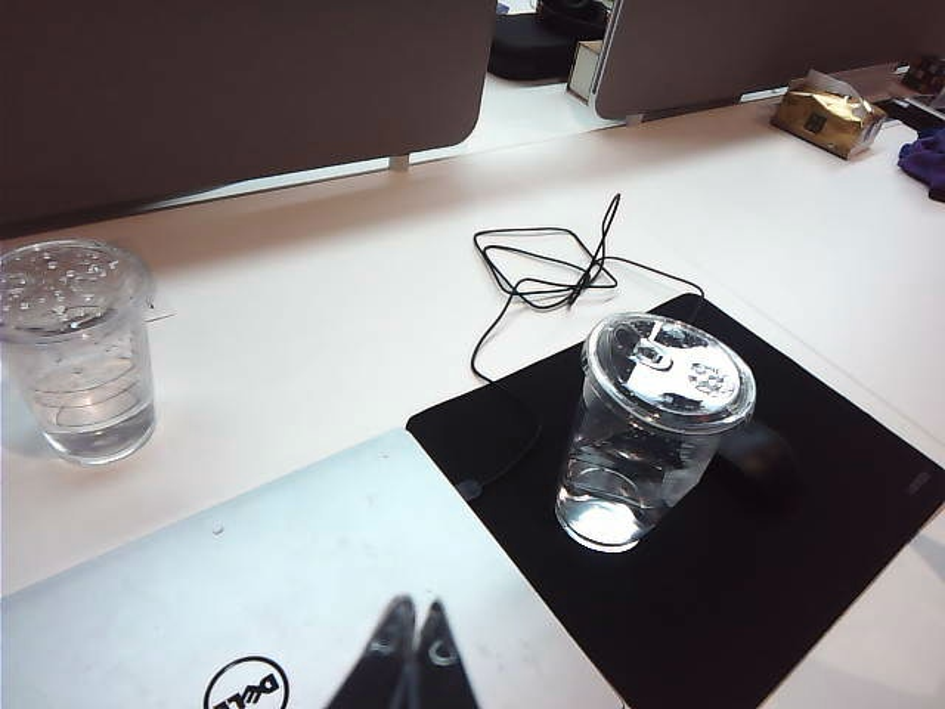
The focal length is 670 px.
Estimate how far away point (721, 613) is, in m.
0.43
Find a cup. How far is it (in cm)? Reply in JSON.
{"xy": [668, 387], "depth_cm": 35.7}
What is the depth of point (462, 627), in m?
0.38
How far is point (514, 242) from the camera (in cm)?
71.8
